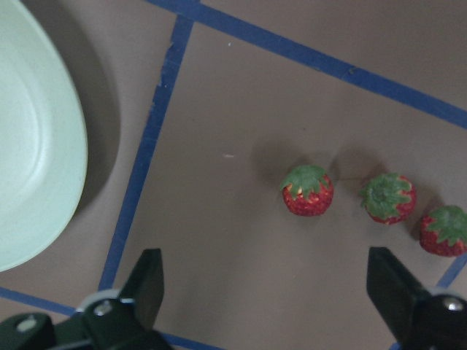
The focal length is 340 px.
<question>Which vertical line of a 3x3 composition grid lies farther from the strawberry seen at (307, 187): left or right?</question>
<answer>left</answer>
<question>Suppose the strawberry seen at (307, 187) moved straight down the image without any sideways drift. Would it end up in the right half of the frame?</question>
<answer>yes</answer>
